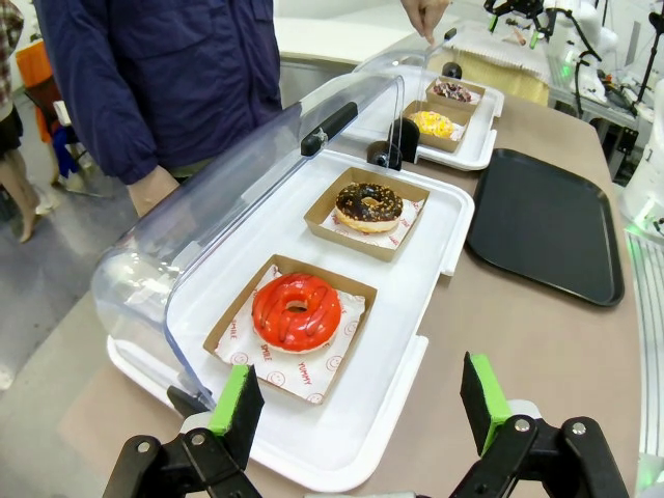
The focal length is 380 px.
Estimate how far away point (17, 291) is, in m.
1.560
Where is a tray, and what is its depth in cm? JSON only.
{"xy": [543, 223], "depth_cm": 53.9}
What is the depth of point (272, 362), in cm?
36.9
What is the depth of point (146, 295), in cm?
22.4
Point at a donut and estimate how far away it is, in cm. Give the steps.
Location: (296, 310)
Edges: (252, 313), (340, 313)
Span in pixels = 340 - 252 = 88 px
True span ≈ 9.1 cm
Depth = focal length * true span / span in pixels = 380 * 9.1 / 88 = 39.3 cm
